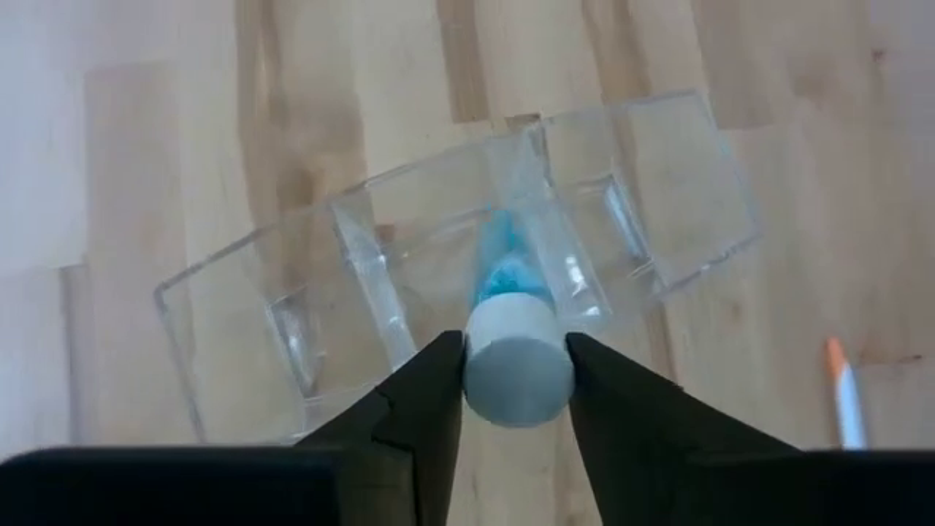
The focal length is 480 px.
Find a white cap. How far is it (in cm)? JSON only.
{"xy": [517, 366], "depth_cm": 9.2}
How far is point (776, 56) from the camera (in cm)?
24.1
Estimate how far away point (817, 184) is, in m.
0.23
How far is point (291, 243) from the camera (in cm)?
22.1
